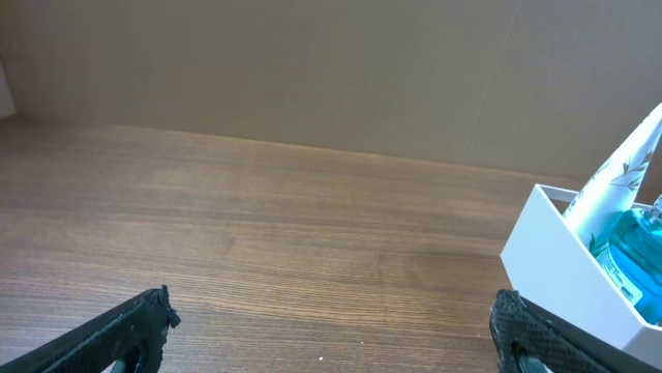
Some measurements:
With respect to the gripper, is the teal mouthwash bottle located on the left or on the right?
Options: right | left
right
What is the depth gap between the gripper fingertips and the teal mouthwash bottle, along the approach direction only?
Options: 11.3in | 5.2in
5.2in
